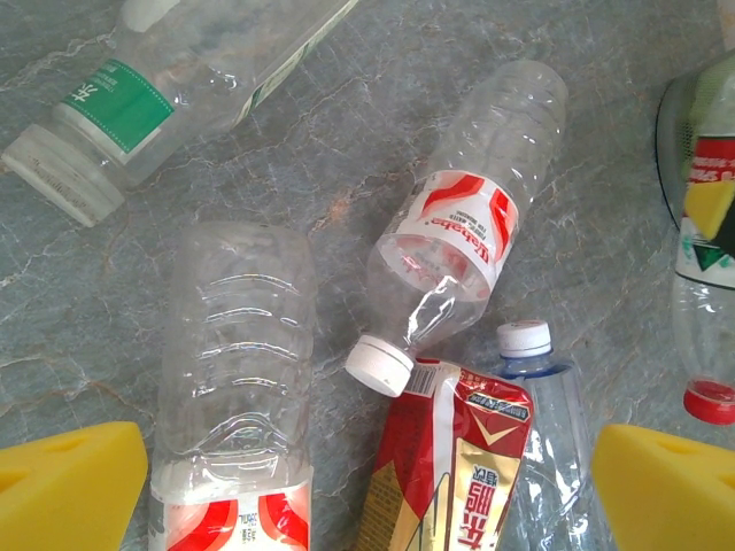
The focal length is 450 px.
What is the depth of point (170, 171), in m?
0.22
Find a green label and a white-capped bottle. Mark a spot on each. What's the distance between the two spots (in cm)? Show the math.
Green label: at (116, 98), depth ≈ 17.1 cm
White-capped bottle: at (434, 264), depth ≈ 22.9 cm
Offset across the image ≈ 14.5 cm
Depth offset = 22.9 − 17.1 = 5.8 cm
Distance = √(offset across the image² + depth offset²) = √(14.5² + 5.8²) = 15.6 cm
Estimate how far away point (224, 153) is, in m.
0.24
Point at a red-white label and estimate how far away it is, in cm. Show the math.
Position in the image: (463, 209)
Opposite edges: (421, 193), (511, 246)
Size in pixels = √((511 − 421)² + (246 − 193)²) = 104 px
Physical size ≈ 5.7 cm
Depth = focal length × physical size ÷ size in pixels = 450 × 5.7 ÷ 104 = 24.7 cm
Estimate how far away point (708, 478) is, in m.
0.07
